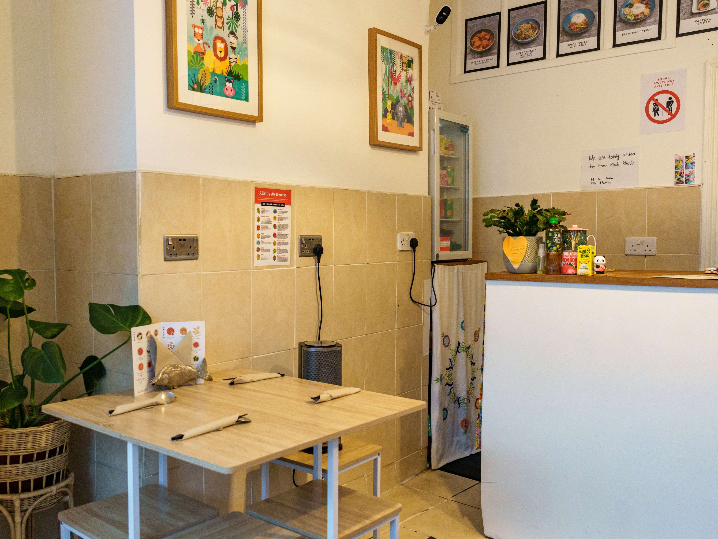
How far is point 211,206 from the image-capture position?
235 cm

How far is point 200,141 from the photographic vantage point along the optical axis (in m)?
2.32

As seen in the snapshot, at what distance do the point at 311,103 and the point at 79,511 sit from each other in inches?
71.2

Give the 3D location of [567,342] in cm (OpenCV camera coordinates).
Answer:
(80, 28, 256)

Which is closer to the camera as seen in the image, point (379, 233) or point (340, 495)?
point (340, 495)

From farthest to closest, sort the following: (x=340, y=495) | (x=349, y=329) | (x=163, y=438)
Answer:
(x=349, y=329)
(x=340, y=495)
(x=163, y=438)

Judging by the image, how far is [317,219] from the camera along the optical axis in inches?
111

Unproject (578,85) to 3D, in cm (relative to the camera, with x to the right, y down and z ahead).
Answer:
(122, -103, 372)

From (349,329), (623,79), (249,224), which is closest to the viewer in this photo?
(249,224)

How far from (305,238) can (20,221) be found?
111cm

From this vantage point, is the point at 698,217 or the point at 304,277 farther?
the point at 698,217

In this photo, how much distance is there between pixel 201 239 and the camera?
2.31 metres

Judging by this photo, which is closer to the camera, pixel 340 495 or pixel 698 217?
pixel 340 495

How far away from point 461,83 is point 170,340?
2.79 metres

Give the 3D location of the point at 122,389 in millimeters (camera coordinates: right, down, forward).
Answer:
(-831, 421, 2211)

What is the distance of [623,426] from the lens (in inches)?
96.2

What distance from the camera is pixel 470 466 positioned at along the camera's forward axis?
12.0ft

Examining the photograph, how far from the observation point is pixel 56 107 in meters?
2.41

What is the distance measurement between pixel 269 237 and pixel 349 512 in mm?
1106

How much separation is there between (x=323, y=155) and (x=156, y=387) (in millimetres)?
1299

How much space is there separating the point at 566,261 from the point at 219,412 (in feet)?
5.00

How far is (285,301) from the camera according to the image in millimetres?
2660

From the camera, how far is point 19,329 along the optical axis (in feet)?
7.67
